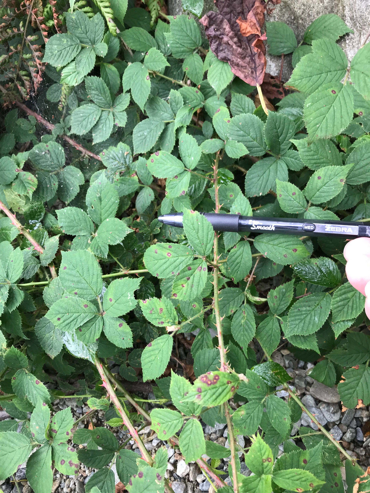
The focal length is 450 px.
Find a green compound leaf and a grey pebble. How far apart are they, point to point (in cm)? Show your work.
Green compound leaf: at (319, 66), depth ≈ 24.1 cm
Grey pebble: at (324, 393), depth ≈ 31.2 cm
Gap across the image ≈ 19.9 cm
Depth gap = 31.2 - 24.1 = 7.1 cm
Straight-line distance = √(gap across the image² + depth gap²) = √(19.9² + 7.1²) = 21.1 cm
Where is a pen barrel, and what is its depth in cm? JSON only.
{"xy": [304, 226], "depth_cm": 25.2}
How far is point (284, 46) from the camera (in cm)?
31.7
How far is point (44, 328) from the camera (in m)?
0.29
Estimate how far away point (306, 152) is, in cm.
26.8
